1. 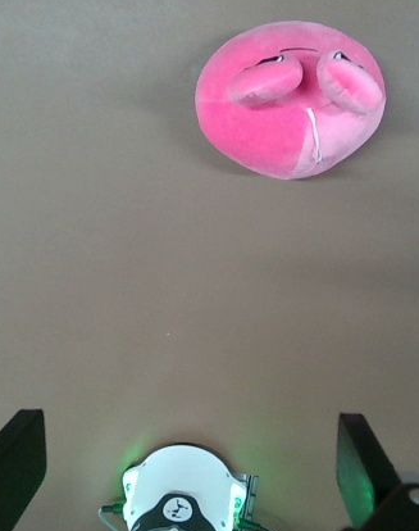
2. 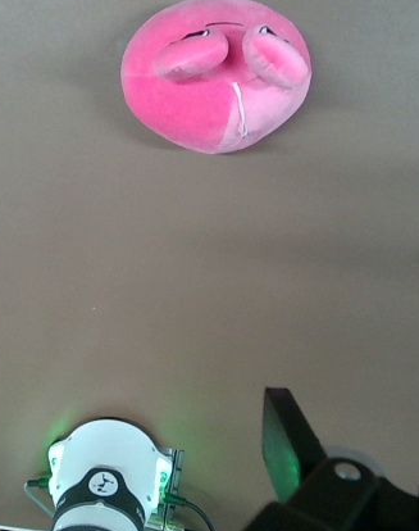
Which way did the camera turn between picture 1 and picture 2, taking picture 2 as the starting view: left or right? left
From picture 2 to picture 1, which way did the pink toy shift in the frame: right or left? right
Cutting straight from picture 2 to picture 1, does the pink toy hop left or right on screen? right
